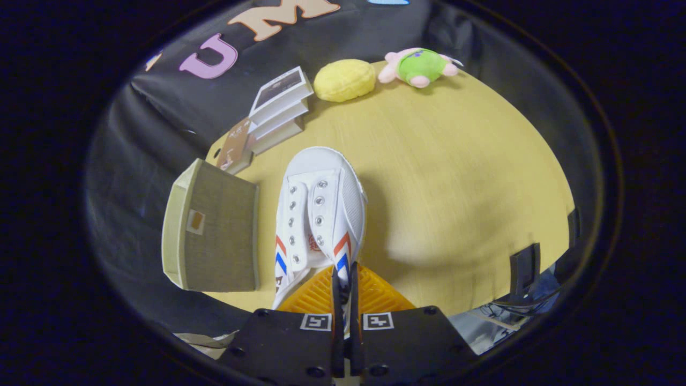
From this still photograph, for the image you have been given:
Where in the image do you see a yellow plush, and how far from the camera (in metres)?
[344,80], 0.306 metres

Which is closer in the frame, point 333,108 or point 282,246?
point 282,246

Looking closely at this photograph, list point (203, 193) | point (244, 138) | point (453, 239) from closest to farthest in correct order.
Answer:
point (453, 239) → point (203, 193) → point (244, 138)

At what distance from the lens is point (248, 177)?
0.424 meters

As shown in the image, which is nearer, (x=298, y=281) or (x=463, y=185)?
(x=298, y=281)

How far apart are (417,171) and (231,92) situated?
0.945 m

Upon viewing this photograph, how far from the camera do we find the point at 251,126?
1.245 ft

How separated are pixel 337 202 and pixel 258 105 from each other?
411 mm

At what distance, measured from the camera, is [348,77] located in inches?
11.85

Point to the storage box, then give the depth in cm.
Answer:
(211, 230), 23.4 cm

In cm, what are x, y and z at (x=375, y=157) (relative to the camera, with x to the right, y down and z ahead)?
(5.0, -8.6, 29.8)

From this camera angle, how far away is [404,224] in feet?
0.780

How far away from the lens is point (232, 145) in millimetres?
470

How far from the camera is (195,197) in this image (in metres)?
0.216

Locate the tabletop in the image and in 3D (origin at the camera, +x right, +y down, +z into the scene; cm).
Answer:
(455,177), at (16.6, -4.0, 23.2)

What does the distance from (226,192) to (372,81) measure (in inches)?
16.75

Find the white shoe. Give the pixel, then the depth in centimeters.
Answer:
(320,215), 14.7 centimeters

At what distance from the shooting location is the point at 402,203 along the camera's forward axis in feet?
0.820

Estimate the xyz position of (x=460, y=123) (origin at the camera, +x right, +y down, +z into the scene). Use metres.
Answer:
(0.216, -0.166, 0.252)

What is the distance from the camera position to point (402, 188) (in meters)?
0.258

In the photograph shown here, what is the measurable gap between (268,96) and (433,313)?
1.791 ft
